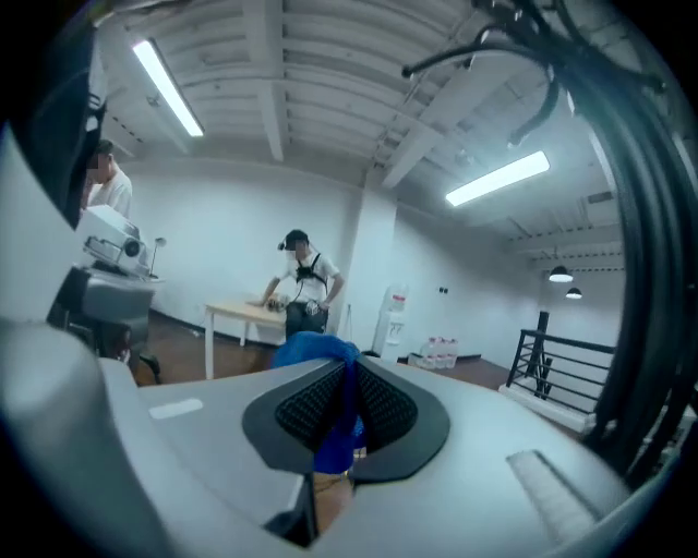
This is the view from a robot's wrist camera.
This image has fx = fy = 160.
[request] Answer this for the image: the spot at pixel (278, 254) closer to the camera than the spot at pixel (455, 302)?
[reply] yes
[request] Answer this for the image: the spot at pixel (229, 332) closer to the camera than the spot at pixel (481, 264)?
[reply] yes
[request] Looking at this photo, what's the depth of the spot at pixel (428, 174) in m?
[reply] Looks like 2.19 meters.
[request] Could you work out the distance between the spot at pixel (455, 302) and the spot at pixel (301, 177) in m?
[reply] roughly 3.52 meters
